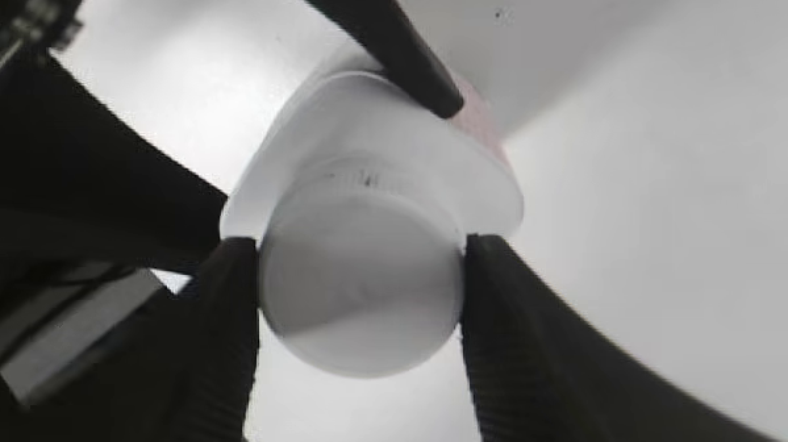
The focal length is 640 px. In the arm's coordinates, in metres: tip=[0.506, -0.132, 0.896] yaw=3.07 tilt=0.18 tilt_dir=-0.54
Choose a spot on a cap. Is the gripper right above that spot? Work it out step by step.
Cap: pixel (361, 299)
Where the gripper would land: (364, 285)
Gap right in the picture ≈ -0.001 m
Gap up in the picture ≈ 0.000 m
Picture right, in the arm's axes = (cos(yaw), sin(yaw)) = (cos(3.07), sin(3.07)) = (-0.997, 0.072)
Picture up, in the arm's axes = (-sin(yaw), cos(yaw)) = (-0.072, -0.997)
Move = gap right × picture right + gap up × picture up = -0.001 × (-0.997, 0.072) + 0.000 × (-0.072, -0.997) = (0.001, 0.000) m
Goal = tip + move = (0.506, -0.132) + (0.001, 0.000) = (0.507, -0.132) m
Length of the move = √(0.001² + 0.000²) = 0.001 m
Lined up (within 0.02 m)? 0.001 < 0.02, so yes
